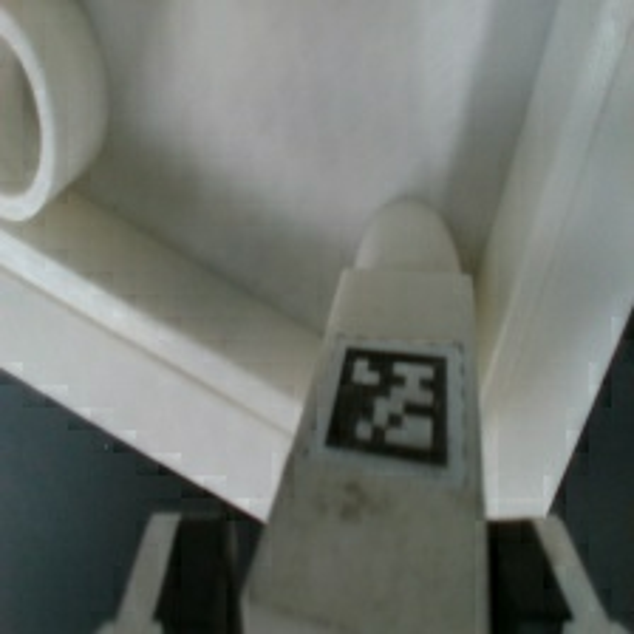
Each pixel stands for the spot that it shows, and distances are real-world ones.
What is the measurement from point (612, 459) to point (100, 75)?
17.6 cm

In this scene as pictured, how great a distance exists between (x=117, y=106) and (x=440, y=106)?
9.6 cm

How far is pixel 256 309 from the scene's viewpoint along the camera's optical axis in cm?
14.2

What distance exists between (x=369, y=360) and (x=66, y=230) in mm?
94

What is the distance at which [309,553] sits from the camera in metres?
0.070

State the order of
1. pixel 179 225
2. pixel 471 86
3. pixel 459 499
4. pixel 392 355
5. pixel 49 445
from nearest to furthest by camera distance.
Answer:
pixel 459 499 < pixel 392 355 < pixel 471 86 < pixel 179 225 < pixel 49 445

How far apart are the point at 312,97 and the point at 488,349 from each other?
0.062m

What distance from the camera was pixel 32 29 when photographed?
4.36 inches

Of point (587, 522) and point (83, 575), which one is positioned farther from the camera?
point (83, 575)

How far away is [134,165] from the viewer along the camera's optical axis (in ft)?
0.460

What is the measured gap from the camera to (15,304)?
13.1 centimetres

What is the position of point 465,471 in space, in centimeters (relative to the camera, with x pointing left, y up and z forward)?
(-2.5, -1.5, 7.6)

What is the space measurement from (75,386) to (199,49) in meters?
0.068

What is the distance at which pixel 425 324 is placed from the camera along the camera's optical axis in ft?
0.321

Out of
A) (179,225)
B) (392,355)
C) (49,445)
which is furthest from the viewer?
(49,445)

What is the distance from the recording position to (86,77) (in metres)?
0.126

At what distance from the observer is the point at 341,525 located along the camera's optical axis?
0.072 metres

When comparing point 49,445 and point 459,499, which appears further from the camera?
point 49,445

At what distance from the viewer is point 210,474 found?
0.136 m

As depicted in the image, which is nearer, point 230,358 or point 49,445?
point 230,358

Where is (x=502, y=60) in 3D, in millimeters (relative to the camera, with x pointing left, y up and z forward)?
(-48, 37, 119)

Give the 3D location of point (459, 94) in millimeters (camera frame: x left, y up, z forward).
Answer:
(-38, 33, 122)

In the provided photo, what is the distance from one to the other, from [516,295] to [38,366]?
0.135 metres
